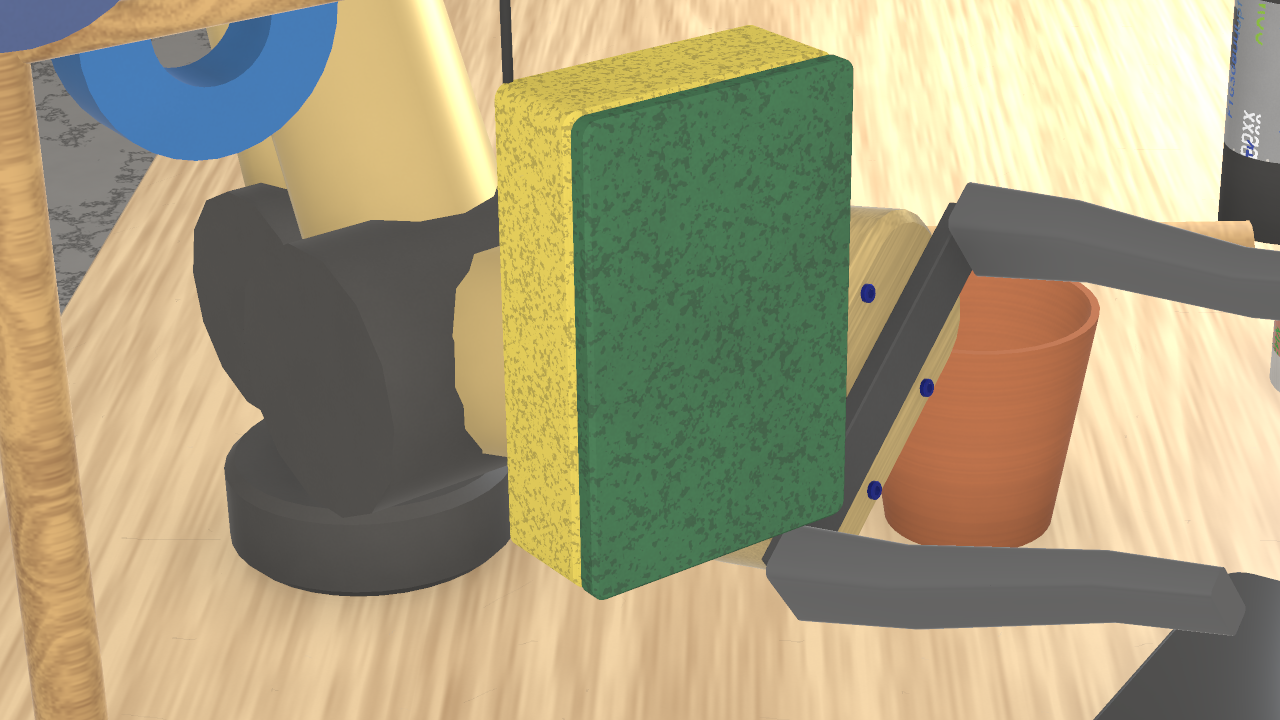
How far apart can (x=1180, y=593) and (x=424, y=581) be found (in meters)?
0.404

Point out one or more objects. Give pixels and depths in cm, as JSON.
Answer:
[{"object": "cup", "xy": [996, 417], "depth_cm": 92.2}]

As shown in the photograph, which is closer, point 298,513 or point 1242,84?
point 298,513

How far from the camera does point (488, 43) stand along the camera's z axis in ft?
4.997

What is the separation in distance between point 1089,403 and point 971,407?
163 millimetres

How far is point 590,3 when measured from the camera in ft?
5.225

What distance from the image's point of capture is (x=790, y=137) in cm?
53.8

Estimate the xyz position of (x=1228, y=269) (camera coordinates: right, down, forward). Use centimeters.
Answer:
(14.2, -2.2, 63.4)

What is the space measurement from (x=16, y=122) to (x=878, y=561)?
227 millimetres

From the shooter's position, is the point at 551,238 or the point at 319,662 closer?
the point at 551,238

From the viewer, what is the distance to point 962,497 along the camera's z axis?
37.06 inches

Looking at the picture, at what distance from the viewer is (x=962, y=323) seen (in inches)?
39.03

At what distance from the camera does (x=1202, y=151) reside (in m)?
1.336

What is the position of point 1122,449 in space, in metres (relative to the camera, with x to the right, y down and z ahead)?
(0.190, 0.035, 1.029)

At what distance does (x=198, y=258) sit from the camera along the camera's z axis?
3.065 feet

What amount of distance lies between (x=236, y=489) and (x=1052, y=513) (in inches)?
11.80

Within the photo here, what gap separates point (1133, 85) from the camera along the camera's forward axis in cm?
143.3

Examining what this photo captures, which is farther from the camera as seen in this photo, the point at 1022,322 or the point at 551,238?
the point at 1022,322
